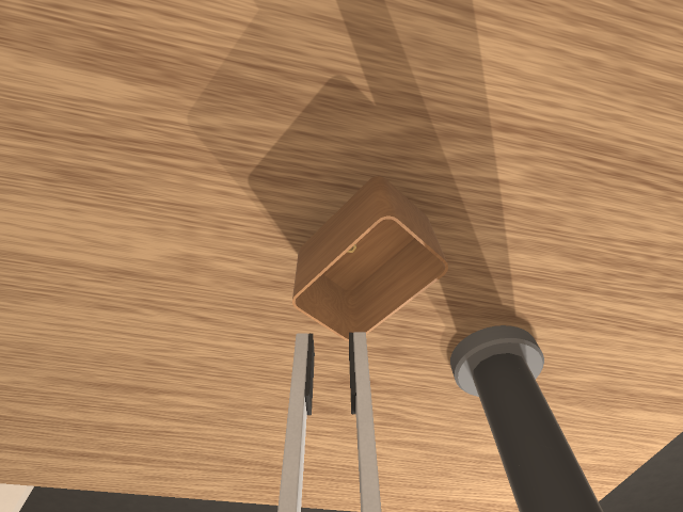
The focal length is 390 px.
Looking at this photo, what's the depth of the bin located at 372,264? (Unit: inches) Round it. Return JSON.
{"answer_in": 13}
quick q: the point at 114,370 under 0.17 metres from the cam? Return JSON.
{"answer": false}
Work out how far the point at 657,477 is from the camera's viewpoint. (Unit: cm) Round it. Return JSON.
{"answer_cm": 210}
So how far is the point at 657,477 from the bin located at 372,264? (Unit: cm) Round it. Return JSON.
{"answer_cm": 268}
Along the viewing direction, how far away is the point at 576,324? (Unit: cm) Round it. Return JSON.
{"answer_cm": 39}
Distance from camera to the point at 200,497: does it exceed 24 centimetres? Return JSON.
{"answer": true}
